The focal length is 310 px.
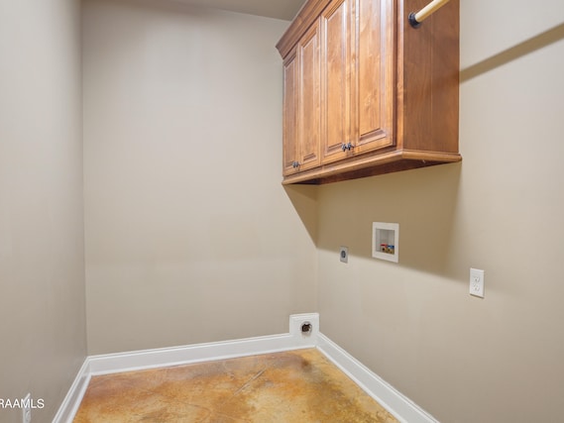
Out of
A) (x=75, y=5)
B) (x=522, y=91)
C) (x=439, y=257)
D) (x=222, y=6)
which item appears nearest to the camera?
(x=522, y=91)

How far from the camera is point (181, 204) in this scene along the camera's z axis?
8.11 ft

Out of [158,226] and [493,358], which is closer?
[493,358]

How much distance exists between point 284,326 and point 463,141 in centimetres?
202

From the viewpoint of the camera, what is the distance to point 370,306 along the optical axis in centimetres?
211

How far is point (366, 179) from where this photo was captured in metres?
2.15

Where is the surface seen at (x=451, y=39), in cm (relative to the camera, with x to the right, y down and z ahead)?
(77, -79, 145)

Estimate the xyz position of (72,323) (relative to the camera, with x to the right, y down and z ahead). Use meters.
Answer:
(-1.32, 0.70, 1.93)

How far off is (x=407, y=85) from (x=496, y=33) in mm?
406

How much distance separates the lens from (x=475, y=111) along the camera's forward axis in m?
1.39

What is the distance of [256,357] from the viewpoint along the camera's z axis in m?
2.58

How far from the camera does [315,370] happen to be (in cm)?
236

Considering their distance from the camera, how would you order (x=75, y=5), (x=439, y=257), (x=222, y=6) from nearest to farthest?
(x=439, y=257), (x=75, y=5), (x=222, y=6)

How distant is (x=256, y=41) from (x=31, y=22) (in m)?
1.67

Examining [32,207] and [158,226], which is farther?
[158,226]

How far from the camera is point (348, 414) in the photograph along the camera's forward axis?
1843 mm

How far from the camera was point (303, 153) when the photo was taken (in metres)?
2.24

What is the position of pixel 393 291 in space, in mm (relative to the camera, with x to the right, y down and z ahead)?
(667, 484, 1901)

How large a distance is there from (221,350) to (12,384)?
5.12 ft

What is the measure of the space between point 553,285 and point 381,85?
3.34 feet

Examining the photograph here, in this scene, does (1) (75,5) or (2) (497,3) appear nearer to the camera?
(2) (497,3)

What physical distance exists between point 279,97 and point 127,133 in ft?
4.17

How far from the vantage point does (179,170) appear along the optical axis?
246 cm
